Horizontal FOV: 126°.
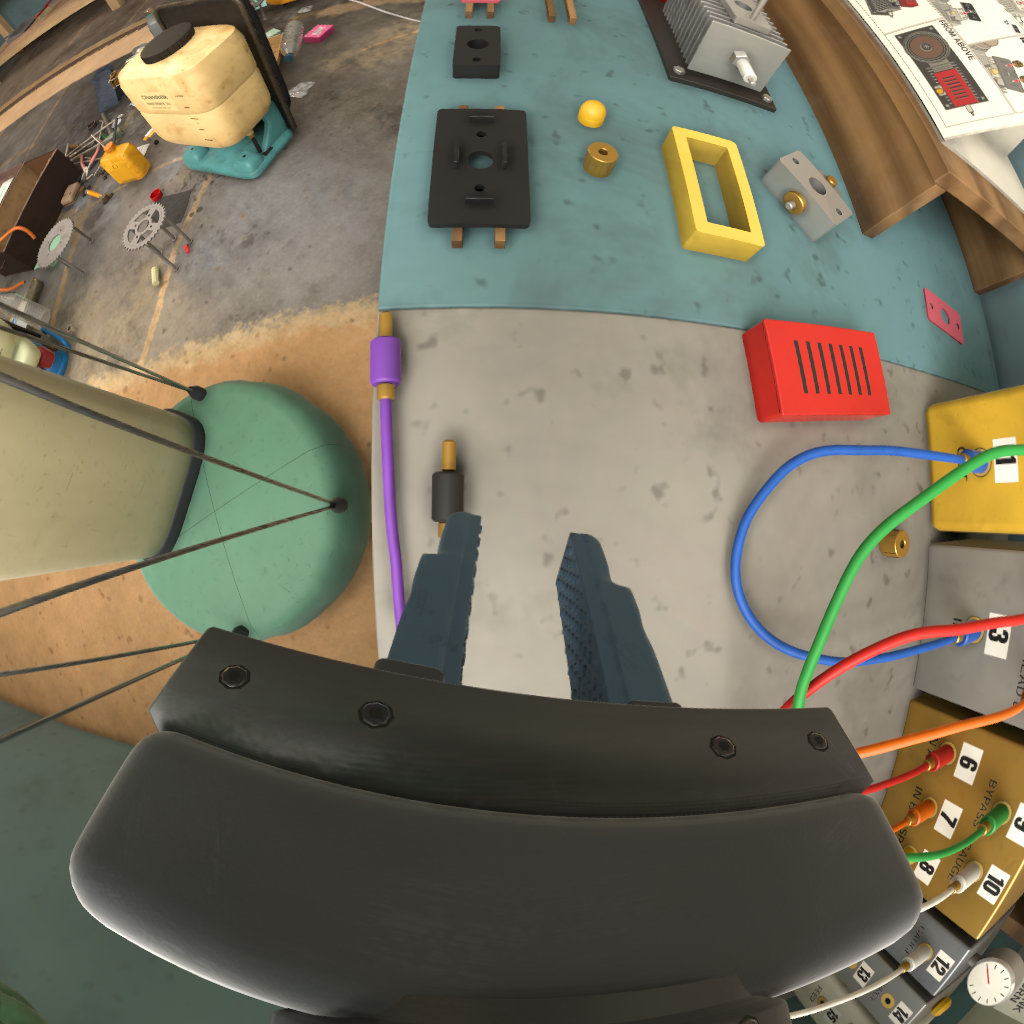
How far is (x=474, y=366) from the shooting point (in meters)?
0.233

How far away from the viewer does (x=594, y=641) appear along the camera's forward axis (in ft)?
0.329

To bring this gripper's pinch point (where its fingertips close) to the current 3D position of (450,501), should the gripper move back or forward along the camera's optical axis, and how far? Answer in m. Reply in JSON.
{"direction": "forward", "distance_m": 0.065}

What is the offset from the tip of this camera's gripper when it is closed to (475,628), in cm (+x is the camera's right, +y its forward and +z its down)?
(-2.1, 8.2, 4.8)

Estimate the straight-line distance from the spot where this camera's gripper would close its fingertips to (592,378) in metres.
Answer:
0.127

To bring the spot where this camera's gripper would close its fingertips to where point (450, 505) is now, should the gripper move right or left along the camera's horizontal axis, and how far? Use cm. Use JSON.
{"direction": "left", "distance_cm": 3.2}

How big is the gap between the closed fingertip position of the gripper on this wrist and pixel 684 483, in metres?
0.132

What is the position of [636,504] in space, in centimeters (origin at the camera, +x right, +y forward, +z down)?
(6.6, 24.1, -0.4)

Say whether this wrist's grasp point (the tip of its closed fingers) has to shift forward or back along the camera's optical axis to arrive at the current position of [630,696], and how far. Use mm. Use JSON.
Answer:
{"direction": "back", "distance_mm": 69}

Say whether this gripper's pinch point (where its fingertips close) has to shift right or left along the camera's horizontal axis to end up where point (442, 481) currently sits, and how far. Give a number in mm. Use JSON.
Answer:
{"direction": "left", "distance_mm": 35}

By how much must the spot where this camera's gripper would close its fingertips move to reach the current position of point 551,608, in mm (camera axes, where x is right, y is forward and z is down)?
(18, 85, 38)

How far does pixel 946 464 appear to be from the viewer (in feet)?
0.790

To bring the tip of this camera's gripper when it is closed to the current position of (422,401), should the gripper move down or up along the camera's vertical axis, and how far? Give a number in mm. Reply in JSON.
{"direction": "up", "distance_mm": 69}

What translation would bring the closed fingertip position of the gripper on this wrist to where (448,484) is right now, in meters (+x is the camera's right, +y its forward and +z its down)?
(-0.032, 0.064, -0.025)

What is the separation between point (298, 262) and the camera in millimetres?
952

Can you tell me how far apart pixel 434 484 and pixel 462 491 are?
0.014 metres

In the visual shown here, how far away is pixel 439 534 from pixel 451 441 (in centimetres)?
4.5

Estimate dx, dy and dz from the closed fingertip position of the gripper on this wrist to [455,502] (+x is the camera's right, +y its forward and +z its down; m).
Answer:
(-0.029, 0.066, -0.017)

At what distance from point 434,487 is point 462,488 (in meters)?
0.013

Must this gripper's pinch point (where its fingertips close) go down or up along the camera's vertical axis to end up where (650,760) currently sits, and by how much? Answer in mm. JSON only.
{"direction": "down", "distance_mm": 22}
